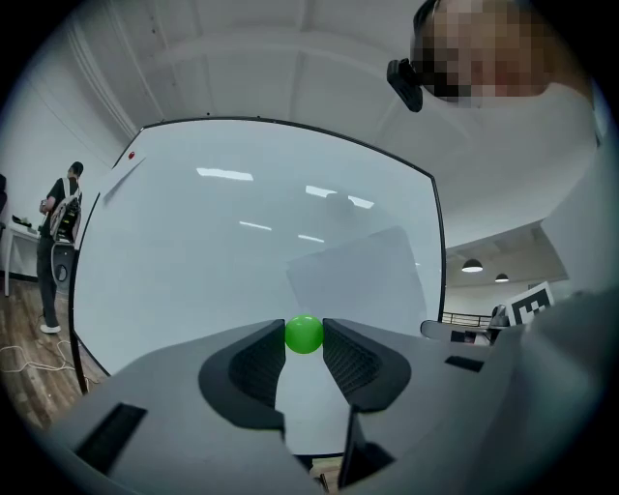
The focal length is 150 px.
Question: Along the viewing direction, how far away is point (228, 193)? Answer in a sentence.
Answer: Relative to the camera, point (228, 193) sits at a depth of 28.0 cm.

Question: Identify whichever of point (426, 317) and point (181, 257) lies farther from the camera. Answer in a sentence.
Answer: Between point (426, 317) and point (181, 257), the object deeper in the scene is point (426, 317).

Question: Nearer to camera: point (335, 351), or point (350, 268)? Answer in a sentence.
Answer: In the comparison between point (335, 351) and point (350, 268), the closer to the camera is point (335, 351).

